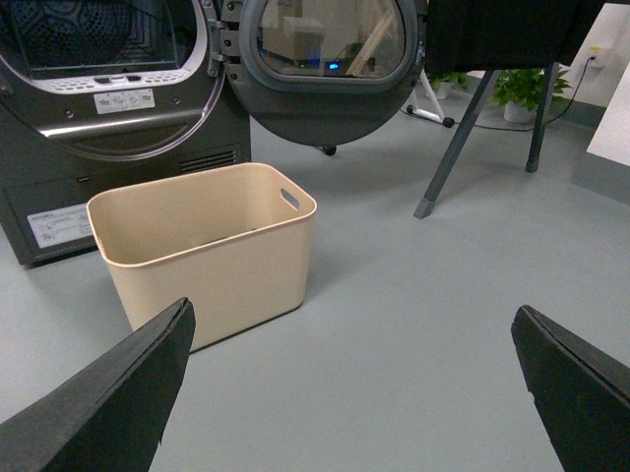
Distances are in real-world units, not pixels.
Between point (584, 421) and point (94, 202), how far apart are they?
0.809m

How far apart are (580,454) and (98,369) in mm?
97

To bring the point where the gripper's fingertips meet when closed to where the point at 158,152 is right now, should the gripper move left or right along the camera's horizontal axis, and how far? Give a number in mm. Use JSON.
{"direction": "left", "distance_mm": 385}

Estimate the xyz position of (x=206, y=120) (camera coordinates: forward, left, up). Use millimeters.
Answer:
(966, 268, 300)

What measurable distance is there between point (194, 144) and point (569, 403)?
1001 mm

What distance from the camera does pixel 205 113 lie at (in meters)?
0.959

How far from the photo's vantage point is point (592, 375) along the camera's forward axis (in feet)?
0.247

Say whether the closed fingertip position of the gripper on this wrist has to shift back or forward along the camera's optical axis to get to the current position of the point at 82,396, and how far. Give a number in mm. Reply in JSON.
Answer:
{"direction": "back", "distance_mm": 35}

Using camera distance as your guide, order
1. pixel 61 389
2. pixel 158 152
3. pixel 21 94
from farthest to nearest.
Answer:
pixel 158 152, pixel 21 94, pixel 61 389

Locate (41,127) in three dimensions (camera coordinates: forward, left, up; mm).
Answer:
(818, 574, 241)

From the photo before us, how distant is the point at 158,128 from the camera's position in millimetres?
922

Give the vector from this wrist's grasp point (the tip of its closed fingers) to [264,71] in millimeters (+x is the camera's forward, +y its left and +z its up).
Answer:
(798, 126, 411)

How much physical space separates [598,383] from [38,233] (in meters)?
1.062

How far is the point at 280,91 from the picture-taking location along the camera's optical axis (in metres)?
0.934

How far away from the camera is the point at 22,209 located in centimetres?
85.2

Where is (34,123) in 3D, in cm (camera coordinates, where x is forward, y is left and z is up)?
(81.0, 58.3, 24.7)

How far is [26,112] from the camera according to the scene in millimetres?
796

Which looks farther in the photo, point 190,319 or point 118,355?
point 190,319

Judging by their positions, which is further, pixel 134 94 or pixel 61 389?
pixel 134 94

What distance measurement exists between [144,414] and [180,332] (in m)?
0.019

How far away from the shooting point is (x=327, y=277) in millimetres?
982

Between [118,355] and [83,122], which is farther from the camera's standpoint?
[83,122]

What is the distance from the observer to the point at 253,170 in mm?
885

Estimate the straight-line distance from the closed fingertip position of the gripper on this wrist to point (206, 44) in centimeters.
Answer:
96.6

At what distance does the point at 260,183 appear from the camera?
0.887 metres

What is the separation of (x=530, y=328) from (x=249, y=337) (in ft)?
2.441

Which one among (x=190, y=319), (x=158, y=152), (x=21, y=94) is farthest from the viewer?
(x=158, y=152)
